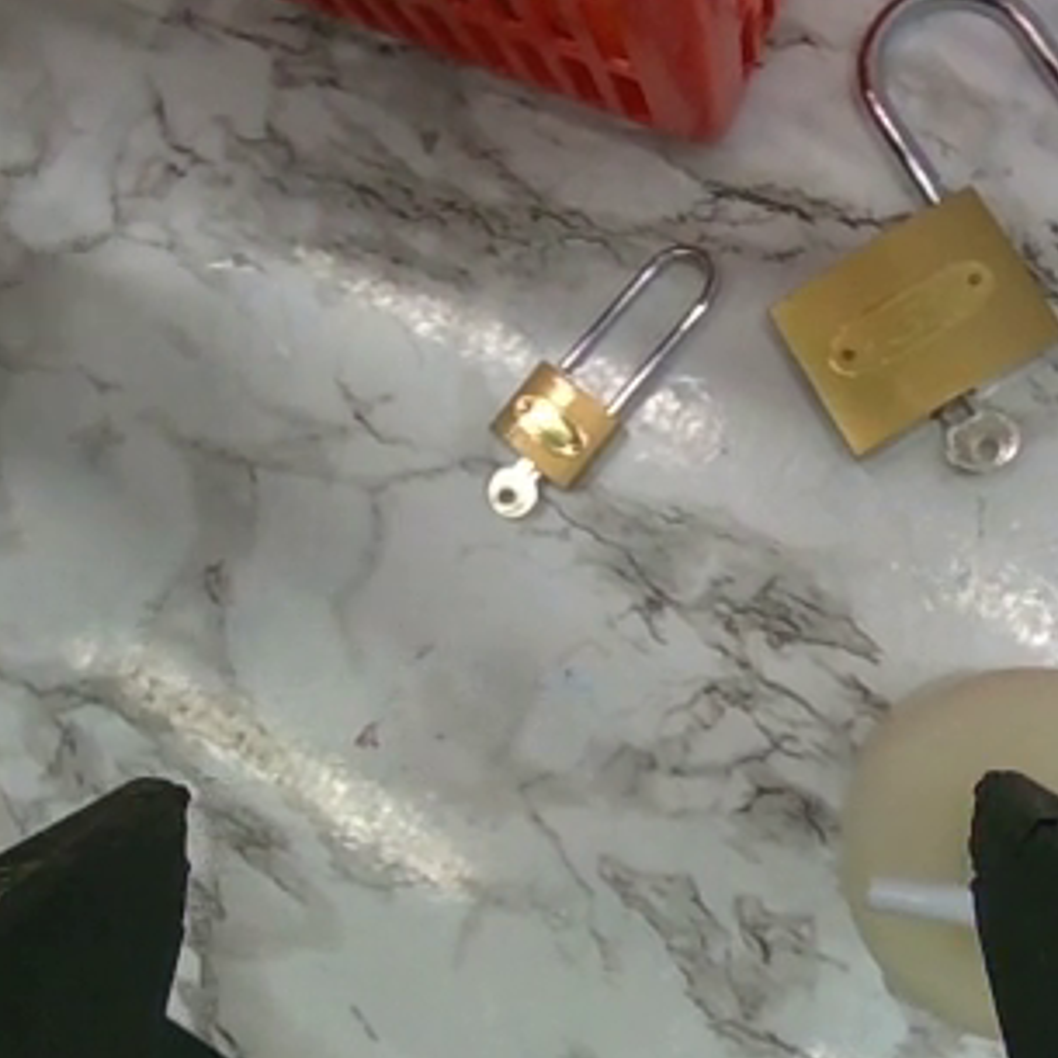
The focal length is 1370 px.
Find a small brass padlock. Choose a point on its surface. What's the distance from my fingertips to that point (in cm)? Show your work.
Where the fingertips would meet: pixel (574, 802), depth ≈ 14.9 cm
Small brass padlock: pixel (556, 421), depth ≈ 39.8 cm
Ahead = object depth - fingertip depth = 39.8 - 14.9 = 24.9 cm
Right of the fingertips ≈ -1.5 cm
Down from the fingertips ≈ -7.8 cm
Straight-line distance = sqrt(ahead^2 + right^2 + down^2) = sqrt(24.9^2 + (-1.5)^2 + (-7.8)^2) = 26.1 cm
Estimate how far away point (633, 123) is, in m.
0.408
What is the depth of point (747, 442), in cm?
39.9
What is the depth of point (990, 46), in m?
0.392
